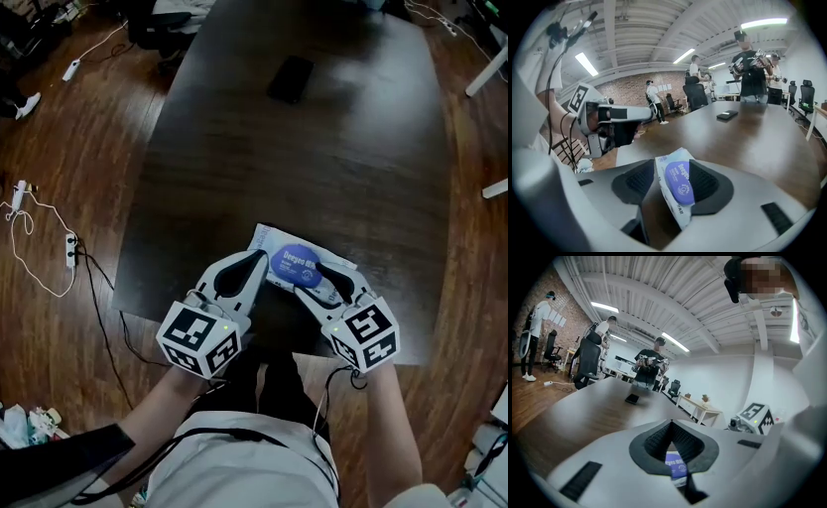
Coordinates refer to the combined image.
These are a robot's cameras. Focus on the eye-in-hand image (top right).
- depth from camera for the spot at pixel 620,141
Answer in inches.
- Close to 6.3 in.
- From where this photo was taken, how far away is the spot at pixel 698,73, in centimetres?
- Roughly 142.7 cm from the viewpoint.
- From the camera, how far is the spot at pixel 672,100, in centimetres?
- It's 359.5 cm away.
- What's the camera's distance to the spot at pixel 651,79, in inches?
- The spot at pixel 651,79 sits about 128.7 in away.
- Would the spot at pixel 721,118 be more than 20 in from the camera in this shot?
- No.
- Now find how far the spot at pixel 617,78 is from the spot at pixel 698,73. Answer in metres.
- Best guess: 3.206 m.
